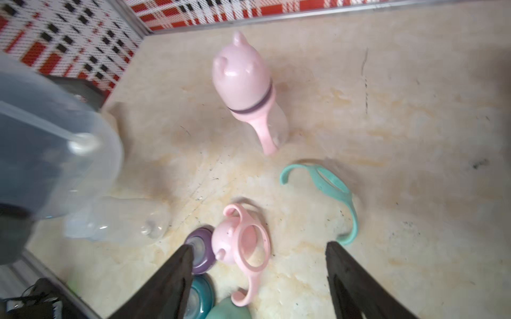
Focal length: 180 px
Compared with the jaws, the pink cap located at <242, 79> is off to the left.
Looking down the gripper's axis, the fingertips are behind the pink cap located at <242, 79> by 148 mm.
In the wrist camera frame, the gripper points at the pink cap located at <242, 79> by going up.
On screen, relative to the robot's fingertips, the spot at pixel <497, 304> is lower.
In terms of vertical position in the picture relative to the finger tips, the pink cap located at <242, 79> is further up.
